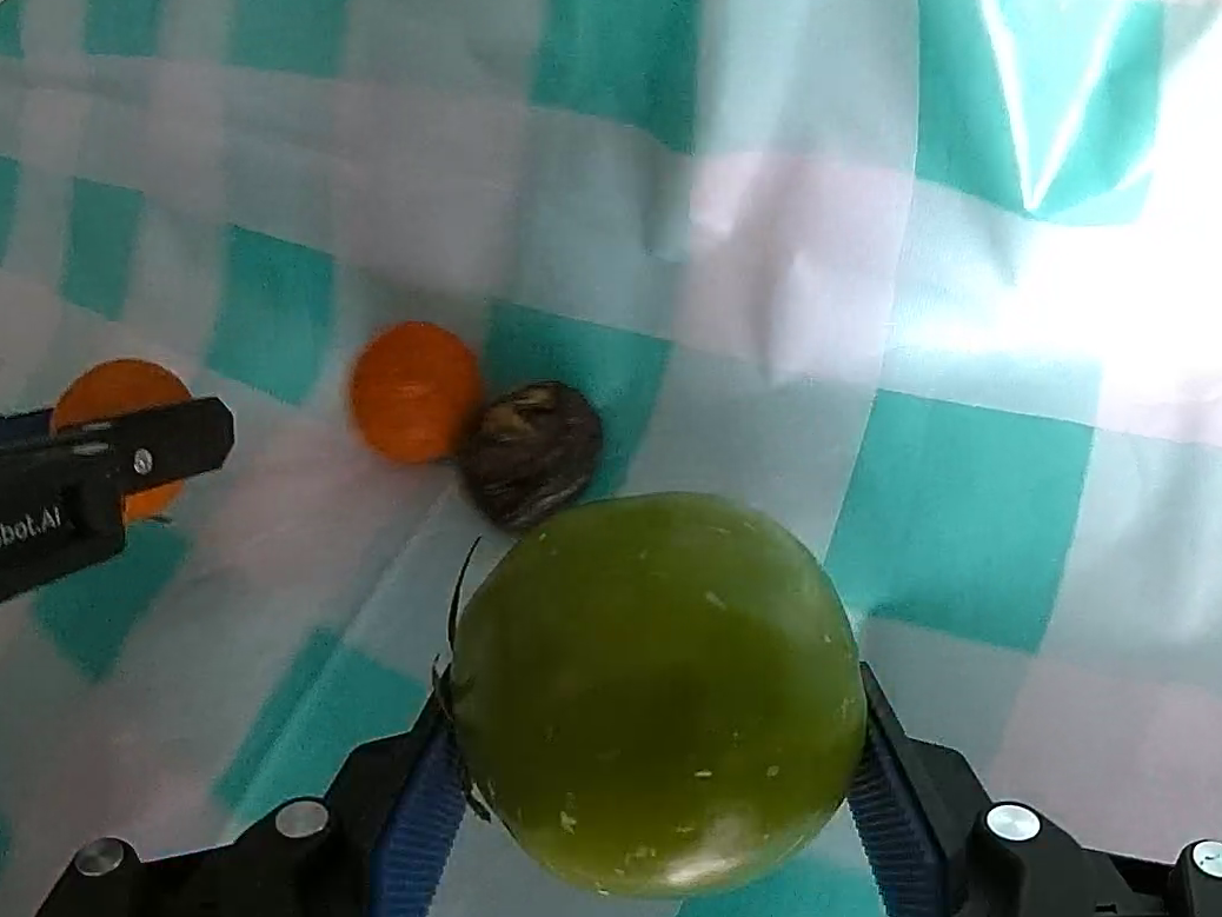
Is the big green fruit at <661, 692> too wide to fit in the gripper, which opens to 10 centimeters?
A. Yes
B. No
B. No
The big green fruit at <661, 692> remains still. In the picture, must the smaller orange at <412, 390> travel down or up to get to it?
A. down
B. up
A. down
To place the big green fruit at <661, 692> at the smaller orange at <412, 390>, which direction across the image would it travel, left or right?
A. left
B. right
A. left
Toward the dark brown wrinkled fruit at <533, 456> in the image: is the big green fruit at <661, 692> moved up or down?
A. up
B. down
A. up
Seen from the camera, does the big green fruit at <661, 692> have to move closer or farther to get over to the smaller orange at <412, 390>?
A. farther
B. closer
A. farther
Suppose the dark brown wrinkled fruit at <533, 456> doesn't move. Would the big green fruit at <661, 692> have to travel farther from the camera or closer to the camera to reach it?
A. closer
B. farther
B. farther
